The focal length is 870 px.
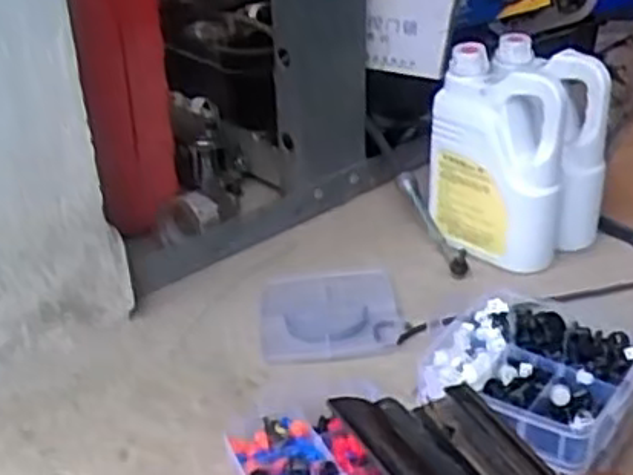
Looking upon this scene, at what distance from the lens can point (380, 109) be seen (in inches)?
47.85

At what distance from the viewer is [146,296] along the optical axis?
997mm

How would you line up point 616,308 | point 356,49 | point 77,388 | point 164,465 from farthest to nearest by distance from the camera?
point 356,49, point 616,308, point 77,388, point 164,465

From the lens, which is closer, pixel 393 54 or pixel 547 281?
pixel 547 281

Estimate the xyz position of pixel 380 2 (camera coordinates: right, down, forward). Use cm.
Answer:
(8.3, -30.3, 112.0)

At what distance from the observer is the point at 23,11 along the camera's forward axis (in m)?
0.756

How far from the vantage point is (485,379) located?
71.3 centimetres

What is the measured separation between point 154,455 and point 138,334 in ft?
0.585

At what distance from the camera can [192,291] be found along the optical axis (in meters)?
1.006

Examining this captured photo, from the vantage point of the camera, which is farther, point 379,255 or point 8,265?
point 379,255

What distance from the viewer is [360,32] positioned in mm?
1161

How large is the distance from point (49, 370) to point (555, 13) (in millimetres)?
990

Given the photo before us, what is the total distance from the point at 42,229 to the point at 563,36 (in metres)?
0.964

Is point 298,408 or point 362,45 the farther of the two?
point 362,45

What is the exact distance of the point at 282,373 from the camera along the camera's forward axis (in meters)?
0.884

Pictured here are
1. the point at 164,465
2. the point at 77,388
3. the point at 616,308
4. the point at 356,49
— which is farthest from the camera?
the point at 356,49

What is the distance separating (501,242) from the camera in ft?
3.410

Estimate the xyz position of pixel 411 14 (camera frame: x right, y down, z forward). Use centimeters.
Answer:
(12.3, -28.8, 112.0)

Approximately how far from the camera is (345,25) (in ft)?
3.734

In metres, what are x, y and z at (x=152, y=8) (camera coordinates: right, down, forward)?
(-0.193, -0.270, 1.029)

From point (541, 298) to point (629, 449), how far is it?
254 mm

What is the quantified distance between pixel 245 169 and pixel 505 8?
52.0cm

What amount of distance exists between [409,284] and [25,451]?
1.501ft
